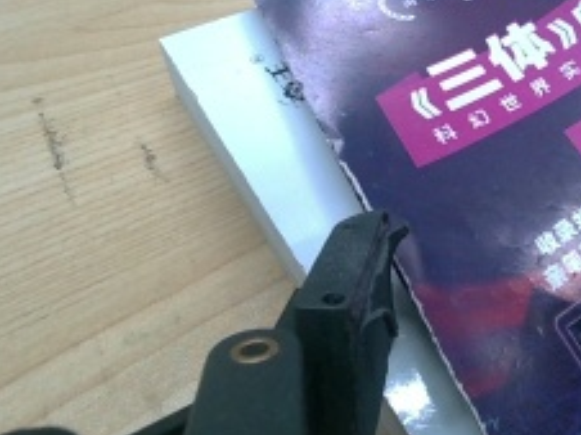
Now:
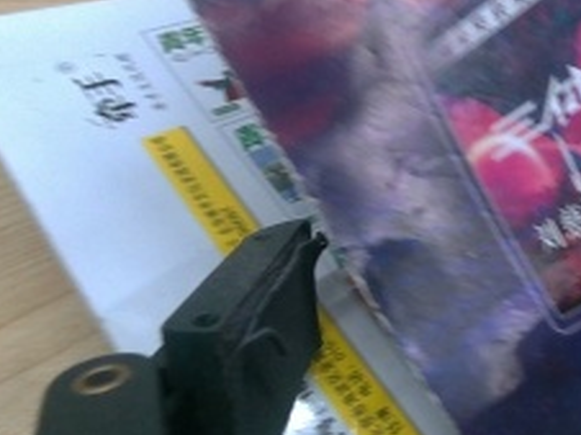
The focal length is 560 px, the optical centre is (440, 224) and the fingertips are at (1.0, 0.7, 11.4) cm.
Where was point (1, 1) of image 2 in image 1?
[197, 3]
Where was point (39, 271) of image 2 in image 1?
[240, 225]
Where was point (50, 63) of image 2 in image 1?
[247, 56]
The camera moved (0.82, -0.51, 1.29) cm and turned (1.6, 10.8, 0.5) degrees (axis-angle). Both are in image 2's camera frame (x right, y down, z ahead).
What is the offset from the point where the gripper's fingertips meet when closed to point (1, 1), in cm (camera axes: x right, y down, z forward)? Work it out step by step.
Match in image 1: (197, 3)
Lens distortion: small
Corrected for the turn = (197, 3) rotated by (-1.6, -10.8, -0.5) degrees = (60, 1)
Shift in x = 60 − 1 = 59 px
Pixels from centre = 60 − 440 = -380 px
Depth = (focal length × move right − pixels from centre × move ahead) / shift = (560 × 0.82 − (-380) × 1.29) / 59 = (459.2 − (-490.2)) / 59 = 949.4 / 59 = 16.1 cm
Right of the camera ≈ -12.8 cm
Down from the camera ≈ -6.5 cm
Offset = (right, down, depth) − fingertips = (-12.8, -6.5, 16.1) − (1.0, 0.7, 11.4) = (-13.8, -7.2, 4.7) cm
Would the fingertips close on that exact spot? no
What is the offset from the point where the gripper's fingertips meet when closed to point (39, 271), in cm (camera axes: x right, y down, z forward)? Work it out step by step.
Match in image 1: (240, 225)
Lens distortion: small
Corrected for the turn = (240, 225) rotated by (-1.6, -10.8, -0.5) degrees = (111, 244)
Shift in x = 111 − 39 = 72 px
Pixels from centre = 111 − 440 = -329 px
Depth = (focal length × move right − pixels from centre × move ahead) / shift = (560 × 0.82 − (-329) × 1.29) / 72 = (459.2 − (-424.41)) / 72 = 883.61 / 72 = 12.3 cm
Right of the camera = (x − centre x) × depth / focal length = (39 − 440) × 12.3 / 560 = -8.8 cm
Down from the camera = (y − centre y) × depth / focal length = (271 − 224) × 12.3 / 560 = 1.0 cm
Offset = (right, down, depth) − fingertips = (-8.8, 1.0, 12.3) − (1.0, 0.7, 11.4) = (-9.8, 0.3, 0.9) cm
Would the fingertips close on that exact spot? no
